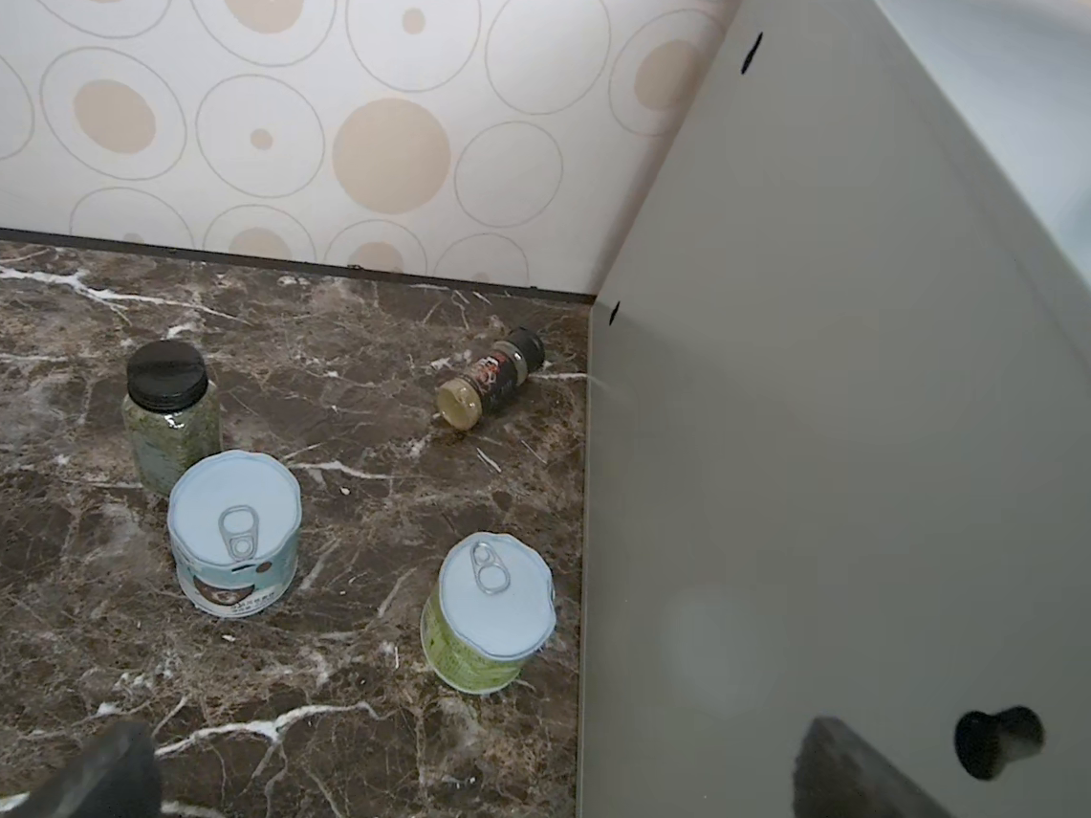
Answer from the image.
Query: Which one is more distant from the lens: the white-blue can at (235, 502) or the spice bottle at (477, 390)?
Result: the spice bottle
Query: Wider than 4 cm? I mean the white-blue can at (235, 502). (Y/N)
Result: Y
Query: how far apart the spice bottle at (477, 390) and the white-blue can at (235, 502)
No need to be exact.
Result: roughly 21 cm
